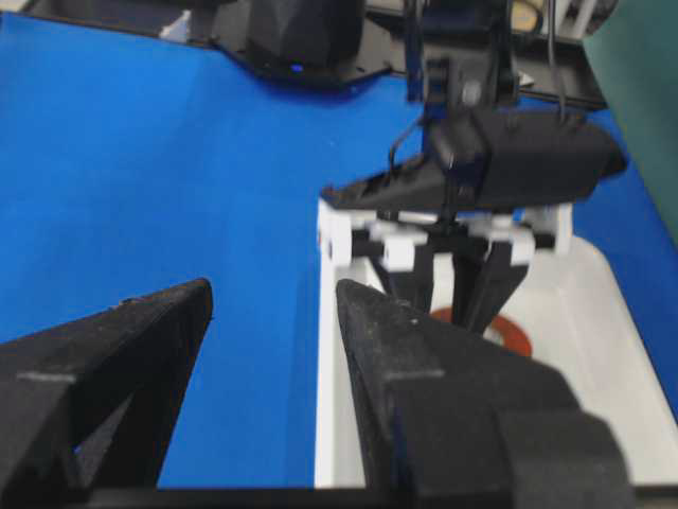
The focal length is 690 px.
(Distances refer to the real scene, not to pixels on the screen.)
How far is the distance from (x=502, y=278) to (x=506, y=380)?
0.309m

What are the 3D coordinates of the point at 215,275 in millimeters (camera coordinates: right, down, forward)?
(-87, 8, 501)

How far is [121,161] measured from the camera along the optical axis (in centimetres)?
58.5

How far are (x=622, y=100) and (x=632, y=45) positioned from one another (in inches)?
2.40

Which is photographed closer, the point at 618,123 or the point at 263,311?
the point at 263,311

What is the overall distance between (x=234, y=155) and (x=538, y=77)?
419 millimetres

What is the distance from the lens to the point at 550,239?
0.377m

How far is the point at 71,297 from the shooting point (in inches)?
18.19

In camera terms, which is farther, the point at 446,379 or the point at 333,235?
the point at 333,235

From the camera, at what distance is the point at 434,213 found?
35.5 cm

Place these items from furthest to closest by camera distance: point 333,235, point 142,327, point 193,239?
point 193,239 → point 333,235 → point 142,327

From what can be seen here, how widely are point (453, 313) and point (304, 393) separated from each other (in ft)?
0.359

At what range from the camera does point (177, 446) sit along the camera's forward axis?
39.0 cm

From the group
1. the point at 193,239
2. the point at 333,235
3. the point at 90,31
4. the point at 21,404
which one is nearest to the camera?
the point at 21,404

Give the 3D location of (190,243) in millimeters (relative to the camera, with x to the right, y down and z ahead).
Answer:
(-110, -16, 523)

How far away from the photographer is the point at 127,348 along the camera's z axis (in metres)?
0.088

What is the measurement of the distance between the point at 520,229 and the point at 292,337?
0.174m

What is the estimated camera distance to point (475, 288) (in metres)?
0.374

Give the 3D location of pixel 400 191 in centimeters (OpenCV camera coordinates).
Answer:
(3.4, -3.7, 35.1)

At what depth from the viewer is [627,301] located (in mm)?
552

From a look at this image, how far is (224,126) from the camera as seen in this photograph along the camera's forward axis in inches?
25.59

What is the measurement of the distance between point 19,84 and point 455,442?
69.1 cm
